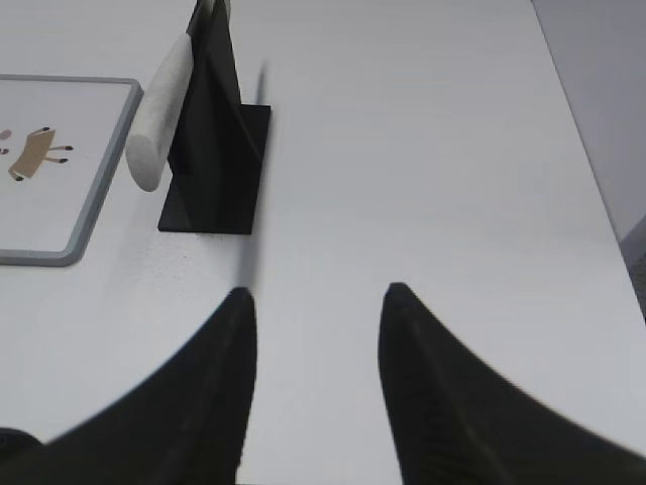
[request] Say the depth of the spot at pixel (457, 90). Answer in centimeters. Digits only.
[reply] 52.5
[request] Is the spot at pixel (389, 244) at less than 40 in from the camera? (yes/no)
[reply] yes
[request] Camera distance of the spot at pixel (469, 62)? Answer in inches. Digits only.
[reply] 21.7
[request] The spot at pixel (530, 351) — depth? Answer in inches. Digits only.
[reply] 14.3
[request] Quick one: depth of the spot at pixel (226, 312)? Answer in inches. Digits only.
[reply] 4.0
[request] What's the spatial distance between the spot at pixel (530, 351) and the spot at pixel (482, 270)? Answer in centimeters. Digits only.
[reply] 7.0
